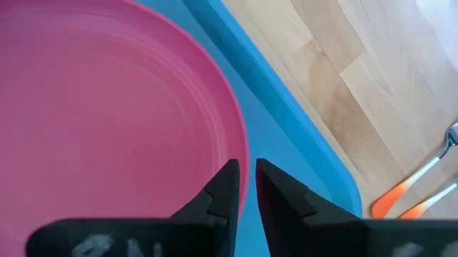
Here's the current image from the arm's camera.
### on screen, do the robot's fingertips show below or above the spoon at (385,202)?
above

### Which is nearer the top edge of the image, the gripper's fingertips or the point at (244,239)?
the gripper's fingertips

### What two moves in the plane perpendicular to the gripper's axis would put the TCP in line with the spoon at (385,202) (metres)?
right by 0.170, then down by 0.117

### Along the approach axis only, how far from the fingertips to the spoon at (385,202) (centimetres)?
12.2

